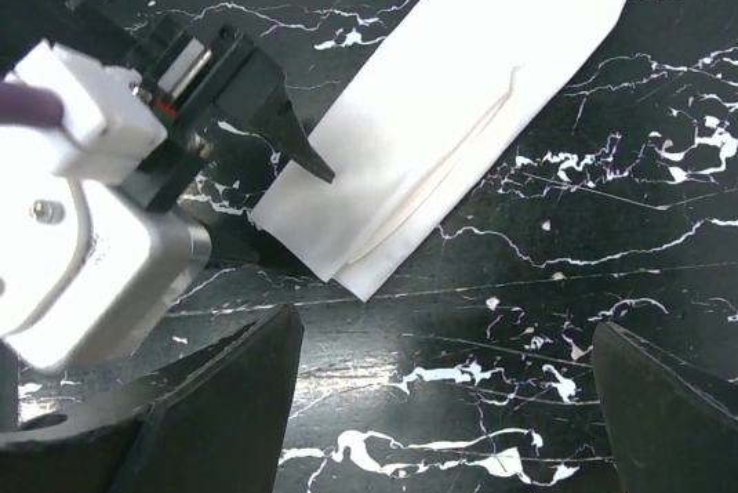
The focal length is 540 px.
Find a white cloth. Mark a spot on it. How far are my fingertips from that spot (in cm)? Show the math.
Where the fingertips would meet: pixel (440, 336), depth ~ 14.9 cm
White cloth: pixel (529, 0), depth ~ 29.3 cm
Ahead = object depth - fingertip depth = 29.3 - 14.9 = 14.4 cm
Right of the fingertips ~ 4.7 cm
Down from the fingertips ~ -16.4 cm
Straight-line distance = sqrt(ahead**2 + right**2 + down**2) = sqrt(14.4**2 + 4.7**2 + (-16.4)**2) = 22.3 cm
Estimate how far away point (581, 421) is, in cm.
26.9
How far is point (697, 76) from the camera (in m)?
0.286
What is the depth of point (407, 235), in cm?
28.0
